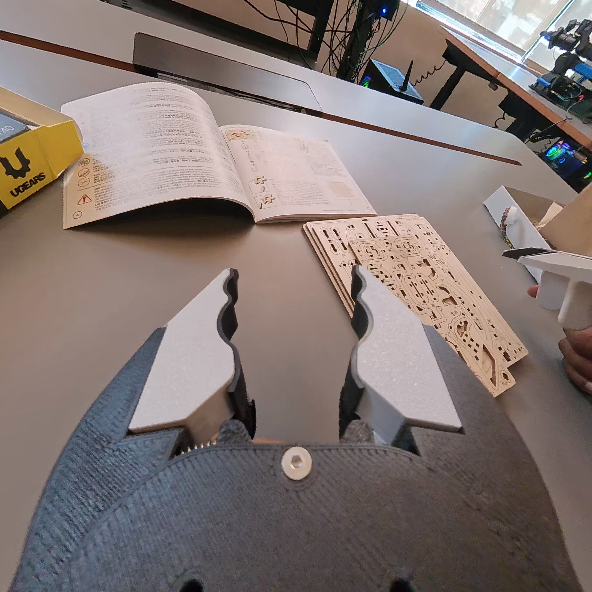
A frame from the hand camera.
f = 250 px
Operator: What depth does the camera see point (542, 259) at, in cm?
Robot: Roughly 21.0 cm from the viewpoint.
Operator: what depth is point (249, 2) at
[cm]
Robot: The camera is 151.8 cm from point (249, 2).
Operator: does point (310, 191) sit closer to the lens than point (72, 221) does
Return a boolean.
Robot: False
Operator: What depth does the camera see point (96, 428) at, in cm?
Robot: 6.0 cm or so.
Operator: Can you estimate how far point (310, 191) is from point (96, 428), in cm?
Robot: I get 26.1 cm.
